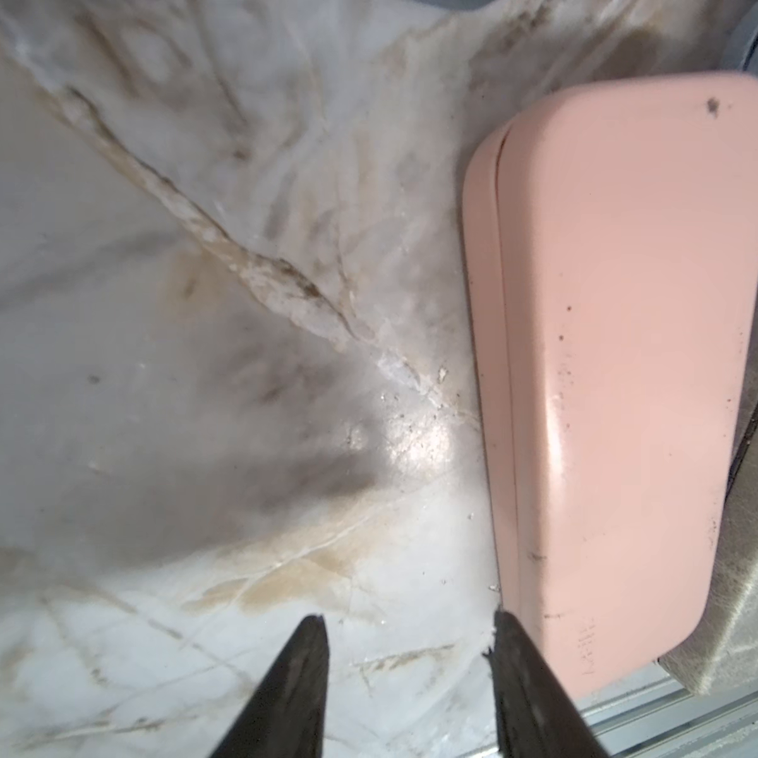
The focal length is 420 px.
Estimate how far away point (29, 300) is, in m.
0.080
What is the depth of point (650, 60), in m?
0.111
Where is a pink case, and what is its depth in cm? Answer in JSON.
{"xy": [618, 191], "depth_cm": 8.3}
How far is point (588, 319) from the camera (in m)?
0.090
